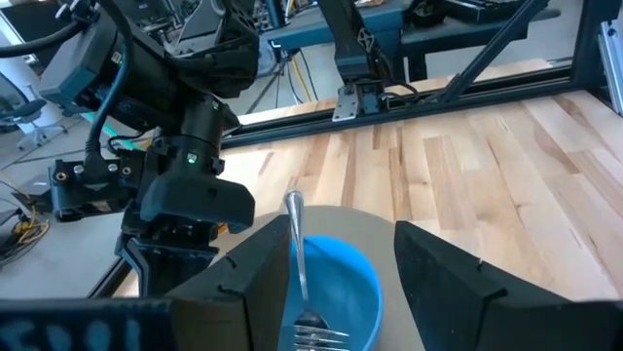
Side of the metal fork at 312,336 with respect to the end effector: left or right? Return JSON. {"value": "left"}
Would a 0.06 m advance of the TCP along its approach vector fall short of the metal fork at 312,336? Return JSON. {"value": true}
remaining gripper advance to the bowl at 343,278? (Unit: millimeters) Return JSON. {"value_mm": 168}
